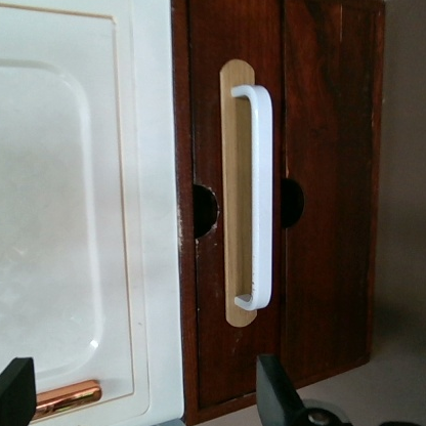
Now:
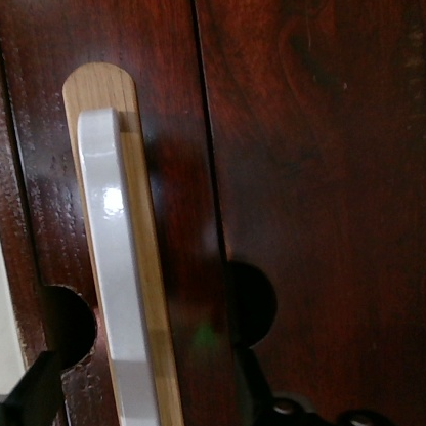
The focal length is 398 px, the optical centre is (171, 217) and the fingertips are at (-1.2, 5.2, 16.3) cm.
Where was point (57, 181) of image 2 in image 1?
[210, 123]
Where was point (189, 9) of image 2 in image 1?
[280, 41]
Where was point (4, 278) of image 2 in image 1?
[174, 178]
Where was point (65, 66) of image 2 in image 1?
[221, 58]
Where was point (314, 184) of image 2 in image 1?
[325, 142]
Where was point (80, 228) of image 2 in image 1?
[218, 152]
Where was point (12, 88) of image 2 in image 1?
[193, 66]
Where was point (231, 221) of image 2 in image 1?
[290, 157]
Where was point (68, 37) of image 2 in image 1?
[224, 42]
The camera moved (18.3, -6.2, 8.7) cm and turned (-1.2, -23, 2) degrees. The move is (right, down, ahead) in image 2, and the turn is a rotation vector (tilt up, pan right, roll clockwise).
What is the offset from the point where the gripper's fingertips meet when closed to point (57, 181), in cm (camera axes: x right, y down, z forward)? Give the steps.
Same point in image 1: (210, 123)
Lens distortion: small
Corrected for the turn = (210, 123) rotated by (1.2, 23, -2) degrees = (384, 96)
Parallax in x = 384 − 57 = 327 px
Pixels from centre = 384 − 171 = 213 px
Depth = (focal length × move right − pixels from centre × move ahead) / parallax = (398 × 18.3 − 213 × 8.7) / 327 = (7283.4 − 1853.1) / 327 = 5430.3 / 327 = 16.6 cm
Right of the camera = (x − centre x) × depth / focal length = (57 − 171) × 16.6 / 398 = -4.8 cm
Down from the camera = (y − centre y) × depth / focal length = (181 − 217) × 16.6 / 398 = -1.5 cm
Offset = (right, down, depth) − fingertips = (-4.8, -1.5, 16.6) − (-1.2, 5.2, 16.3) = (-3.6, -6.7, 0.3) cm
Between the fingers? no
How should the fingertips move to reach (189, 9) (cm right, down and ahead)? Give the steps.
Same point in image 1: (280, 41)
Lens distortion: small
Corrected for the turn = (280, 41) rotated by (1.2, 23, -2) degrees = (479, -18)
Parallax in x = 479 − 189 = 290 px
Pixels from centre = 479 − 171 = 308 px
Depth = (focal length × move right − pixels from centre × move ahead) / parallax = (398 × 18.3 − 308 × 8.7) / 290 = (7283.4 − 2679.6) / 290 = 4603.8 / 290 = 15.9 cm
Right of the camera = (x − centre x) × depth / focal length = (189 − 171) × 15.9 / 398 = 0.7 cm
Down from the camera = (y − centre y) × depth / focal length = (9 − 217) × 15.9 / 398 = -8.3 cm
Offset = (right, down, depth) − fingertips = (0.7, -8.3, 15.9) − (-1.2, 5.2, 16.3) = (1.9, -13.5, -0.4) cm
Between the fingers? no
